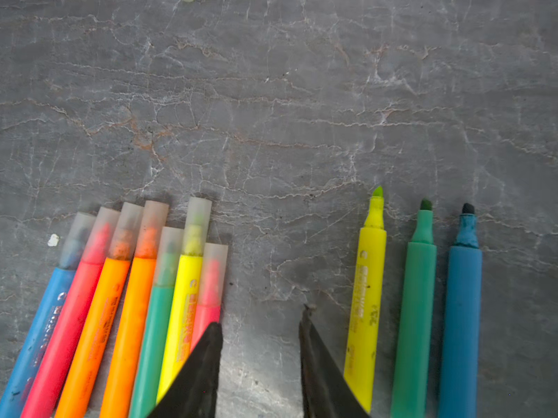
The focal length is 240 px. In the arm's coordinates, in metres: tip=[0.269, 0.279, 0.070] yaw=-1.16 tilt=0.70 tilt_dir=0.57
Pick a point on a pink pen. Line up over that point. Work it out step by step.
Pink pen: at (209, 301)
Spot straight below the gripper: (268, 305)
Gap right in the picture ≈ -0.034 m
Gap up in the picture ≈ 0.004 m
Picture right, in the arm's axes = (cos(yaw), sin(yaw)) = (cos(-1.16), sin(-1.16)) = (0.399, -0.917)
Picture up, in the arm's axes = (-sin(yaw), cos(yaw)) = (0.917, 0.399)
Move = gap right · picture right + gap up · picture up = -0.034 · (0.399, -0.917) + 0.004 · (0.917, 0.399) = (-0.010, 0.033) m
Goal = tip + move = (0.269, 0.279) + (-0.010, 0.033) = (0.259, 0.312) m
Length of the move = √((-0.010)² + 0.033²) = 0.034 m
Lined up before the move (within 0.02 m)? 0.034 ≥ 0.02, so no
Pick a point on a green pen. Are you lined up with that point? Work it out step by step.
Green pen: at (411, 366)
Spot straight below the gripper: (268, 305)
Gap right in the picture ≈ 0.078 m
Gap up in the picture ≈ -0.025 m
Picture right, in the arm's axes = (cos(yaw), sin(yaw)) = (cos(-1.16), sin(-1.16)) = (0.399, -0.917)
Picture up, in the arm's axes = (-sin(yaw), cos(yaw)) = (0.917, 0.399)
Move = gap right · picture right + gap up · picture up = 0.078 · (0.399, -0.917) + (-0.025) · (0.917, 0.399) = (0.008, -0.082) m
Goal = tip + move = (0.269, 0.279) + (0.008, -0.082) = (0.277, 0.197) m
Length of the move = √(0.008² + (-0.082)²) = 0.082 m
Lined up (within 0.02 m)? 0.082 ≥ 0.02, so no
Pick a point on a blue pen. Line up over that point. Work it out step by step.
Blue pen: at (458, 368)
Spot straight below the gripper: (268, 305)
Gap right in the picture ≈ 0.102 m
Gap up in the picture ≈ -0.026 m
Picture right, in the arm's axes = (cos(yaw), sin(yaw)) = (cos(-1.16), sin(-1.16)) = (0.399, -0.917)
Picture up, in the arm's axes = (-sin(yaw), cos(yaw)) = (0.917, 0.399)
Move = gap right · picture right + gap up · picture up = 0.102 · (0.399, -0.917) + (-0.026) · (0.917, 0.399) = (0.017, -0.104) m
Goal = tip + move = (0.269, 0.279) + (0.017, -0.104) = (0.286, 0.175) m
Length of the move = √(0.017² + (-0.104)²) = 0.105 m
Lined up before the move (within 0.02 m)? 0.105 ≥ 0.02, so no
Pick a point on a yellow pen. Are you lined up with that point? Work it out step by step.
Yellow pen: at (365, 312)
Spot straight below the gripper: (268, 305)
Gap right in the picture ≈ 0.056 m
Gap up in the picture ≈ 0.000 m
Picture right, in the arm's axes = (cos(yaw), sin(yaw)) = (cos(-1.16), sin(-1.16)) = (0.399, -0.917)
Picture up, in the arm's axes = (-sin(yaw), cos(yaw)) = (0.917, 0.399)
Move = gap right · picture right + gap up · picture up = 0.056 · (0.399, -0.917) + 0.000 · (0.917, 0.399) = (0.022, -0.051) m
Goal = tip + move = (0.269, 0.279) + (0.022, -0.051) = (0.291, 0.228) m
Length of the move = √(0.022² + (-0.051)²) = 0.056 m
Lined up (within 0.02 m)? 0.056 ≥ 0.02, so no
